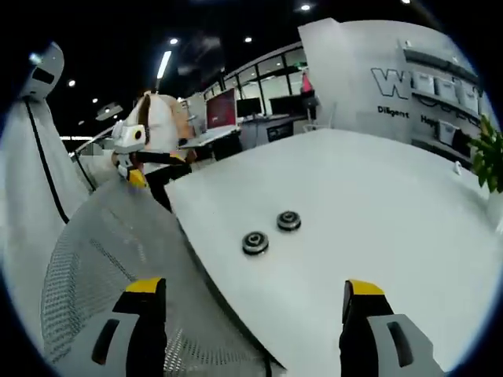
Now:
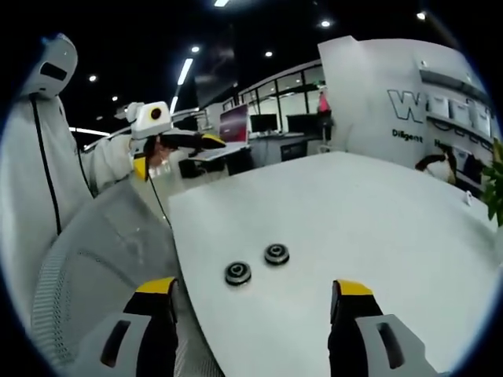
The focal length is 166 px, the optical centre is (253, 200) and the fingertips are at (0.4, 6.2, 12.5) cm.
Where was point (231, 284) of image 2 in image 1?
[249, 254]
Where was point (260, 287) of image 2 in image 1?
[277, 254]
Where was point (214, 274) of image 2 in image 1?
[231, 245]
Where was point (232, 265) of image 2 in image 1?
[249, 235]
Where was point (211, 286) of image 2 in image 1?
[229, 257]
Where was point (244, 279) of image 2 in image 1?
[262, 247]
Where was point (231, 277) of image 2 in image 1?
[249, 247]
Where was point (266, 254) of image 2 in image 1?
[278, 222]
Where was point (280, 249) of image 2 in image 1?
[292, 215]
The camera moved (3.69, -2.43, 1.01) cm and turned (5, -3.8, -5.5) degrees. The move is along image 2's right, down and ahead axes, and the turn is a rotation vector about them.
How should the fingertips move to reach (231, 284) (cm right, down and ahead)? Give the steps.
Same point in image 1: (249, 254)
Lens distortion: too large to triangulate
Estimated depth ~ 23.3 cm
Right of the camera ~ -3.4 cm
Down from the camera ~ 13.1 cm
From the fingertips = (right, down, depth) - fingertips = (-3.4, 13.1, 23.3) - (0.4, 6.2, 12.5) = (-3.8, 6.9, 10.8) cm
Between the fingers? no
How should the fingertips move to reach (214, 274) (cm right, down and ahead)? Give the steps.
Same point in image 1: (231, 245)
Lens distortion: too large to triangulate
Estimated depth ~ 26.0 cm
Right of the camera ~ -6.6 cm
Down from the camera ~ 12.8 cm
From the fingertips = (right, down, depth) - fingertips = (-6.6, 12.8, 26.0) - (0.4, 6.2, 12.5) = (-7.0, 6.6, 13.5) cm
Between the fingers? no
